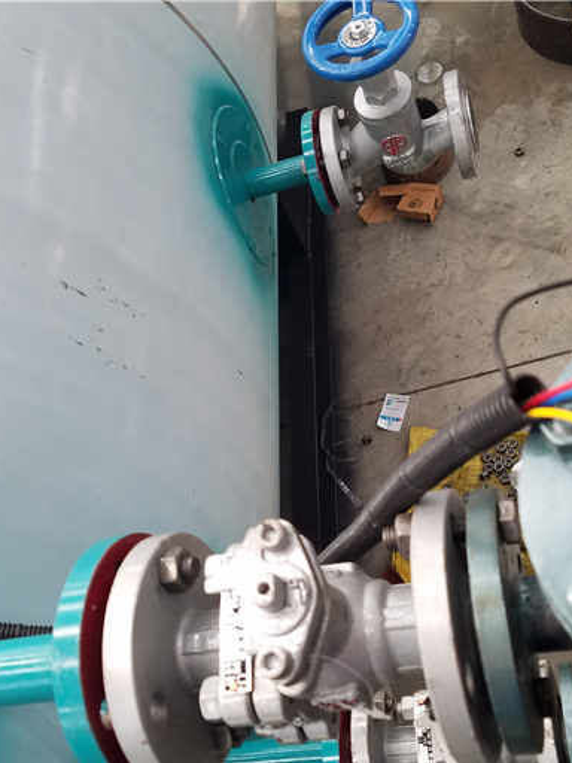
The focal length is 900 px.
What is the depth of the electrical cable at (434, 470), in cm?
33.9
